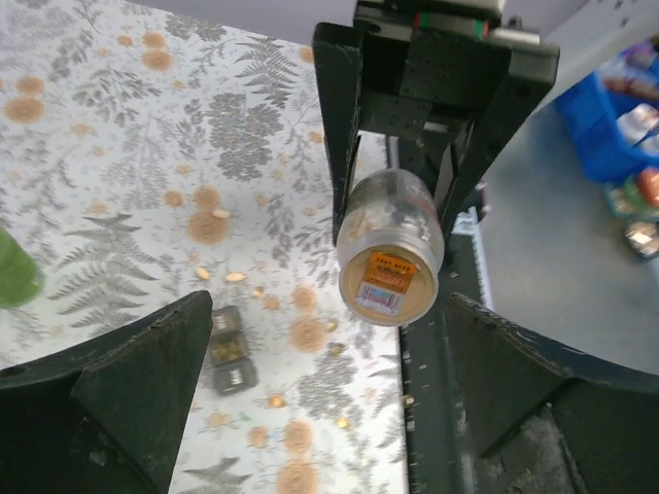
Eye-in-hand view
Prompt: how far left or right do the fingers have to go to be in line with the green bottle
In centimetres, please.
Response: left: 28.0cm

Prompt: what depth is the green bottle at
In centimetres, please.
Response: 36.1cm

